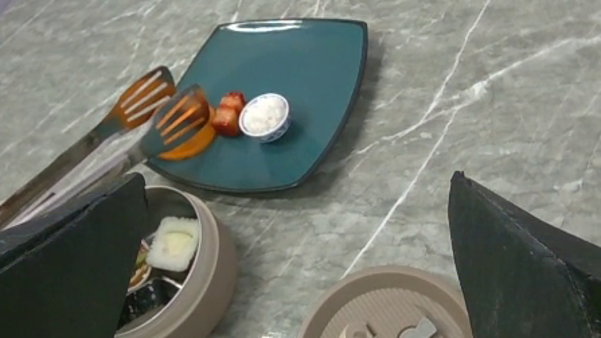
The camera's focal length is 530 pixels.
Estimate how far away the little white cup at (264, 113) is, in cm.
45.3
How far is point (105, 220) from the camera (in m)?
0.12
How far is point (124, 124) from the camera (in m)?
0.34
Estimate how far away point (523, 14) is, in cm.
43.5
